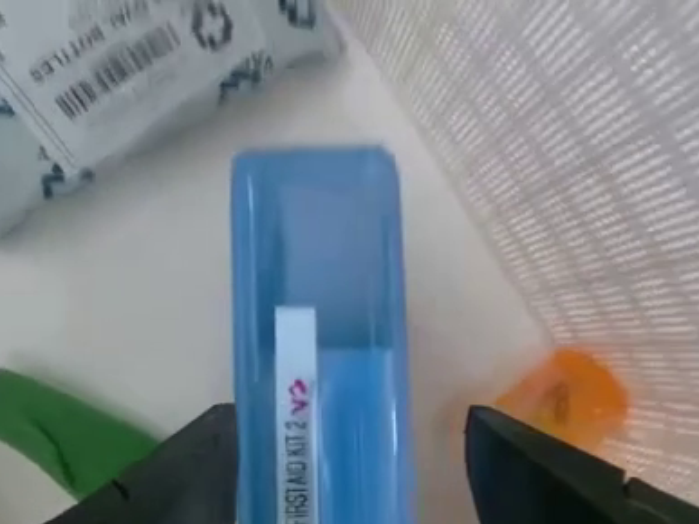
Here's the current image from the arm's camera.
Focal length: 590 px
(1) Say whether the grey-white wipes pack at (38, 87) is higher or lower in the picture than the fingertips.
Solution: higher
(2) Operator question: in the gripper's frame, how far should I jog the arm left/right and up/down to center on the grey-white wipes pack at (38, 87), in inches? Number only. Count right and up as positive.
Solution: -4.4, 2.5
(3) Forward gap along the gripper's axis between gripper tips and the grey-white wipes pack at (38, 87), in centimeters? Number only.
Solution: 14.2
